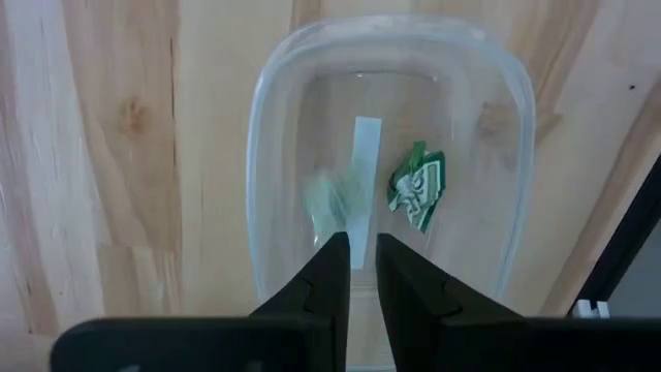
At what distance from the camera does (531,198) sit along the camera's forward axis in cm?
18.0

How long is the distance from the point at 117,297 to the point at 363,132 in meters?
0.195

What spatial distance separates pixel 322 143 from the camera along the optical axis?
16.4cm

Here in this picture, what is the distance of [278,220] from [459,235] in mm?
102

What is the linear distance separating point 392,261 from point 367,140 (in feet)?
0.304

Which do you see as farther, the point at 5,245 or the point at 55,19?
the point at 5,245

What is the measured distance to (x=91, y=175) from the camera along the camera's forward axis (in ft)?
0.613

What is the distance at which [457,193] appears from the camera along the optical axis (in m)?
0.177

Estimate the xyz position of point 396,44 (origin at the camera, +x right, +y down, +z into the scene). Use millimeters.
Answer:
(28, -64, 147)

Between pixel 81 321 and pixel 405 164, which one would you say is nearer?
pixel 405 164

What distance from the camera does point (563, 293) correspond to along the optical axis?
210mm

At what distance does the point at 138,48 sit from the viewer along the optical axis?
6.51 inches

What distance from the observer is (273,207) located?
0.565 ft

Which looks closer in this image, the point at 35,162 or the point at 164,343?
the point at 164,343

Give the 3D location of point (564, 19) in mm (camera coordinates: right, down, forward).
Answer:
(102, -75, 145)

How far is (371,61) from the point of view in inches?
5.87

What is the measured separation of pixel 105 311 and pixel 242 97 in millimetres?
174

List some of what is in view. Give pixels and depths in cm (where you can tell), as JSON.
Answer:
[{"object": "crumpled green-and-white packet", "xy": [418, 188], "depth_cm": 16.0}, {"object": "clear rounded-rectangular tub", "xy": [387, 155]}, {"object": "white strip", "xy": [367, 171], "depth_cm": 17.1}]
